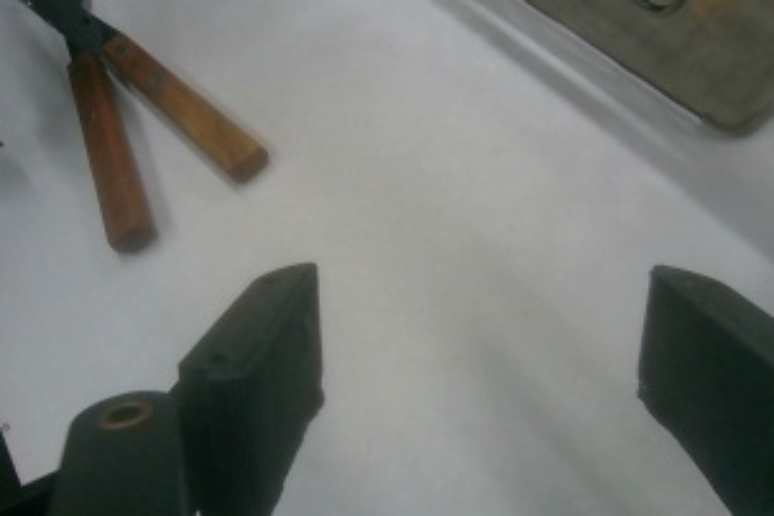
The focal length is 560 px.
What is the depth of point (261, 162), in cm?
20.3
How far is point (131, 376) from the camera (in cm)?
18.1
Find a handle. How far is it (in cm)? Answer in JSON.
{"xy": [121, 195], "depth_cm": 19.9}
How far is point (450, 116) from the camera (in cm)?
20.3
